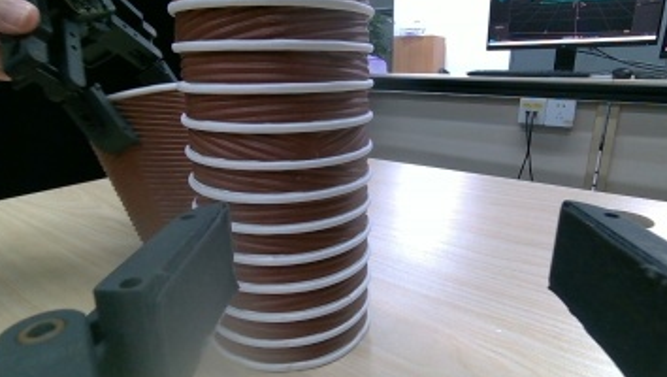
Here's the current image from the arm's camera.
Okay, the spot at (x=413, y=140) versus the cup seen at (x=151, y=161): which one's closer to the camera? the cup seen at (x=151, y=161)
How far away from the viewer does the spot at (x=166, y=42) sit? approx. 1.31 metres
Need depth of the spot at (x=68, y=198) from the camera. approx. 0.46 metres
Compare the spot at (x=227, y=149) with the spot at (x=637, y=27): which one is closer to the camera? the spot at (x=227, y=149)
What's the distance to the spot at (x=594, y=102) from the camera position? approx. 1.25 metres
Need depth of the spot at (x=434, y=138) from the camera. approx. 1.60 metres
